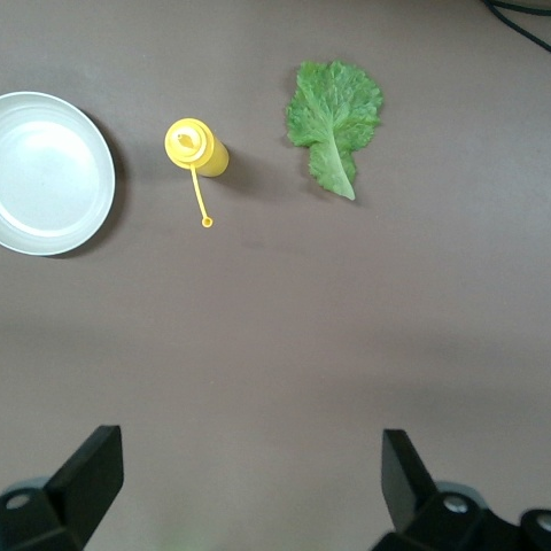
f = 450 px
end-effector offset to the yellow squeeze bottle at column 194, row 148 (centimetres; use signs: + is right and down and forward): [-7, -15, 28]
